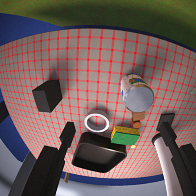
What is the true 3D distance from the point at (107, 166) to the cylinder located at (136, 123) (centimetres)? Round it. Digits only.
39
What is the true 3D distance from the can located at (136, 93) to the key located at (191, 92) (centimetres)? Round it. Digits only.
30
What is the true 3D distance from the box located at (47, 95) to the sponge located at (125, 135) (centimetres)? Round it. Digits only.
31
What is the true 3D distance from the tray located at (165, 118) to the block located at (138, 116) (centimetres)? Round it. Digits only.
15
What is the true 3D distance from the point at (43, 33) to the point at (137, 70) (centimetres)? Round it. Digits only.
34
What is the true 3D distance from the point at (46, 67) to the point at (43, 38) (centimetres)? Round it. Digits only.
10
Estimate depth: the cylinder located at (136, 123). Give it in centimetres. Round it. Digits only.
34
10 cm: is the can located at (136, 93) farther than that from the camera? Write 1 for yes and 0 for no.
1
